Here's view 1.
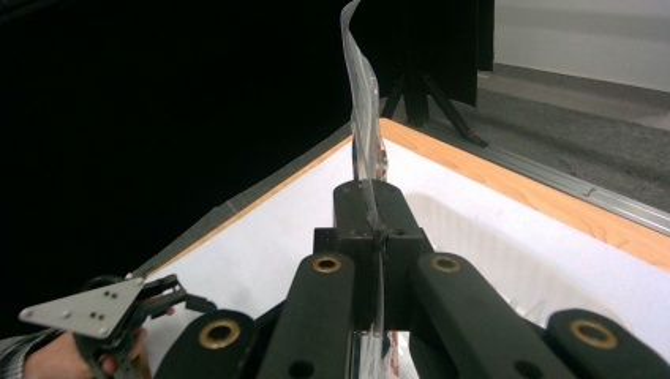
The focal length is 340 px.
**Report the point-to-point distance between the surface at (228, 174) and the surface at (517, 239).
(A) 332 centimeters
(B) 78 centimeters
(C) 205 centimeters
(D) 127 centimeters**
D

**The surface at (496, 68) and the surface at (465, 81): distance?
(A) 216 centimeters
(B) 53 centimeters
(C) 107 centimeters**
B

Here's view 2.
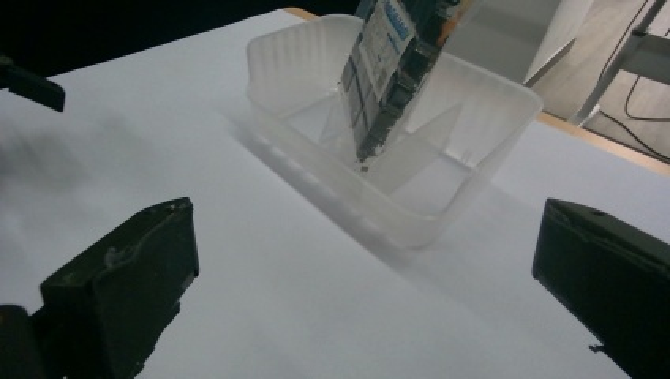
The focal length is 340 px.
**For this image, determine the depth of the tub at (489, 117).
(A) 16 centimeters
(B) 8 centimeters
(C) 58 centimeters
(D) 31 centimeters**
D

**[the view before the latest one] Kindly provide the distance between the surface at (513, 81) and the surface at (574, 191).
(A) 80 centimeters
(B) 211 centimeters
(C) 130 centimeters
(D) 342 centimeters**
A

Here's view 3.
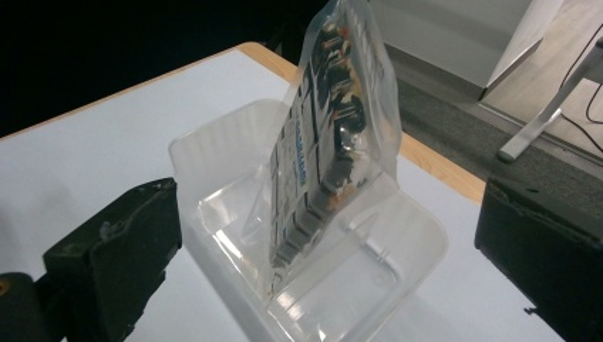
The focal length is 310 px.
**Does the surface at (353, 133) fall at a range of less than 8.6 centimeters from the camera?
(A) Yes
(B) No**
B

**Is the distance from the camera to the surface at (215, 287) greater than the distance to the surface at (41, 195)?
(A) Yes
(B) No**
B

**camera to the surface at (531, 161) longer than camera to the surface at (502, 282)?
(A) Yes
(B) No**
A

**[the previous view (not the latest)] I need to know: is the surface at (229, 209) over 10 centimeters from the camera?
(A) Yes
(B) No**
A

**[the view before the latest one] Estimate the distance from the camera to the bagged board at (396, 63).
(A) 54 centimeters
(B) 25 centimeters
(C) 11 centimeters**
B

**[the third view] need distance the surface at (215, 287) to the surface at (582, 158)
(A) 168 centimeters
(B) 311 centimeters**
A

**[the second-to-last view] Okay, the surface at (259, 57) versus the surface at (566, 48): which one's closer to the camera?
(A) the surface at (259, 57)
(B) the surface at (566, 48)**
A

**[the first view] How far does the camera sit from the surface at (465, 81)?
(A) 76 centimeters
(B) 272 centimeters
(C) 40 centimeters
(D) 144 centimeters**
D

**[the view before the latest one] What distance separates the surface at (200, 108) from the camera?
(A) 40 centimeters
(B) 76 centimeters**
A

